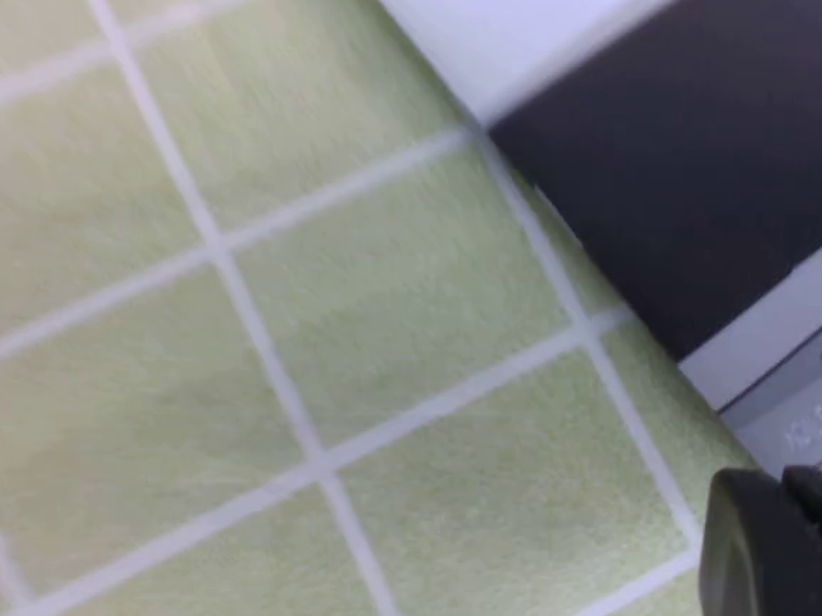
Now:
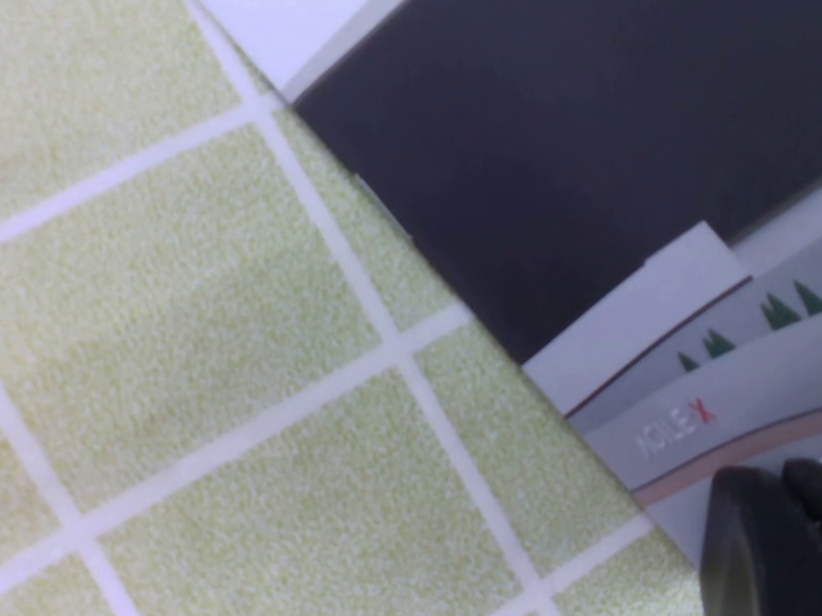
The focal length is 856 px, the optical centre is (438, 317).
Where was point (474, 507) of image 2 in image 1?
[647, 472]
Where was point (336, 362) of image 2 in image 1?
[532, 339]
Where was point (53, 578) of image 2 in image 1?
[300, 500]
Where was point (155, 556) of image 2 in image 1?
[380, 489]
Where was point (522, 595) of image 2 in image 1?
[687, 551]
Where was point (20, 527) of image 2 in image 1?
[276, 456]
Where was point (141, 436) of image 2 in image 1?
[372, 390]
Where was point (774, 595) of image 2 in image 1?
on the gripper
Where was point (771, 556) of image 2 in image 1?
on the gripper
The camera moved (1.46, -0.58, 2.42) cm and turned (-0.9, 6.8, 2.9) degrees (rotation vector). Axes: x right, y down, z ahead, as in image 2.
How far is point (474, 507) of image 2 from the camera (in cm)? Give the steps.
Match in image 1: (647, 472)
Lens distortion: small
With the camera's turn undone = (647, 472) rotated by (0.9, -6.8, -2.9) degrees = (549, 447)
Disparity in x = 549 - 474 = 75 px
Pixels from centre = 549 - 438 = 111 px
Depth = (focal length * move right - pixels from centre * move ahead) / disparity = (856 * 1.46 - 111 * 2.42) / 75 = (1249.76 - 268.62) / 75 = 981.14 / 75 = 13.1 cm
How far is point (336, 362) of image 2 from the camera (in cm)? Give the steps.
Match in image 1: (532, 339)
Lens distortion: small
With the camera's turn undone = (532, 339) rotated by (0.9, -6.8, -2.9) degrees = (431, 323)
Disparity in x = 431 - 336 = 95 px
Pixels from centre = 431 - 438 = -7 px
Depth = (focal length * move right - pixels from centre * move ahead) / disparity = (856 * 1.46 - (-7) * 2.42) / 95 = (1249.76 - (-16.94)) / 95 = 1266.7 / 95 = 13.3 cm
